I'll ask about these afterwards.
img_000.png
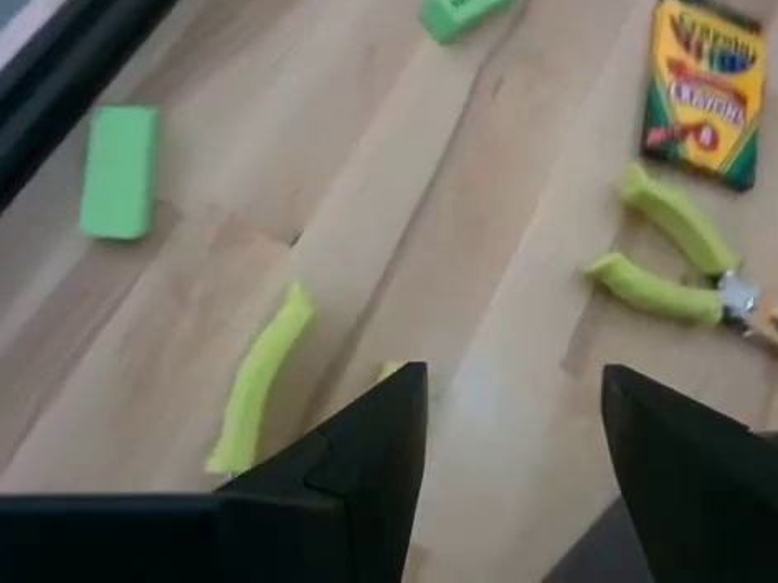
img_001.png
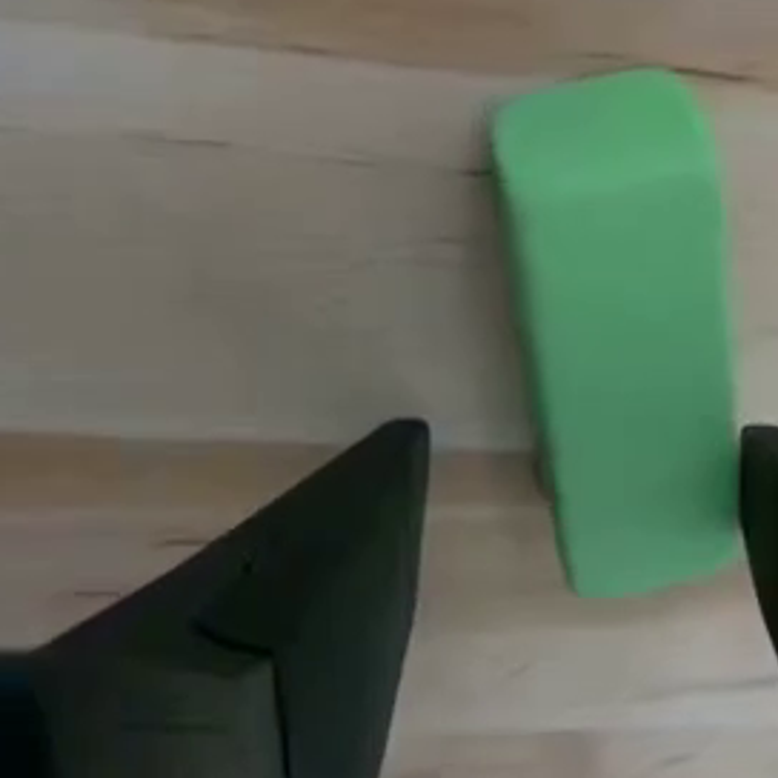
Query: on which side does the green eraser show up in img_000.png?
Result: left
